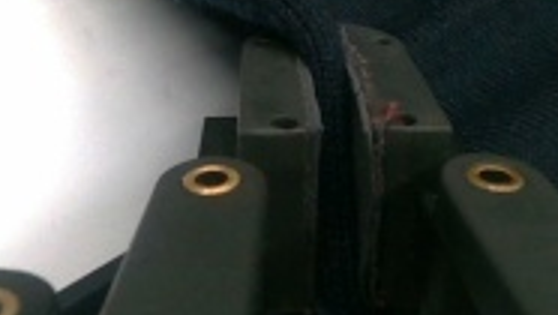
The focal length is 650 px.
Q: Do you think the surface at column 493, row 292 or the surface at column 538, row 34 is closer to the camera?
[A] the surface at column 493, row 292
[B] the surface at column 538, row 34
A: [A]
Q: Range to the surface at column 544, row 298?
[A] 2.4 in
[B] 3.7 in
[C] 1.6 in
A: [A]
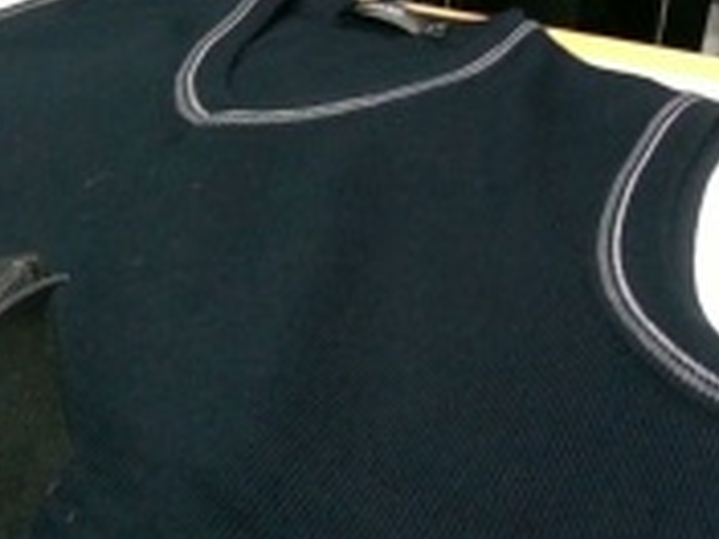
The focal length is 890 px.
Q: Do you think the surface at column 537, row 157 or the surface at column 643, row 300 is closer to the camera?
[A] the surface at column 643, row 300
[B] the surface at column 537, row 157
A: [A]
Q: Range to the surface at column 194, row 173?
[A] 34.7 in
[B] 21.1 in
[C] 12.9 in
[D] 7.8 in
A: [C]
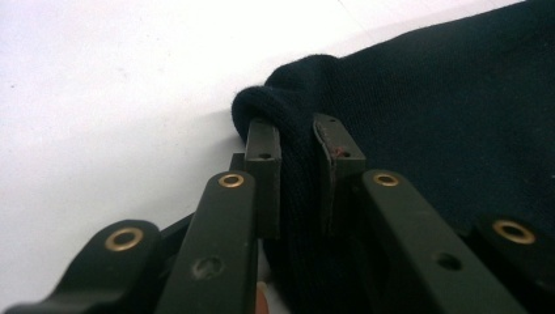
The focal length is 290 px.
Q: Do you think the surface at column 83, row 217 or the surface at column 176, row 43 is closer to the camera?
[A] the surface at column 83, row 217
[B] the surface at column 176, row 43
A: [A]
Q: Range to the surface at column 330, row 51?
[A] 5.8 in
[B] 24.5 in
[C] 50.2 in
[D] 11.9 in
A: [A]
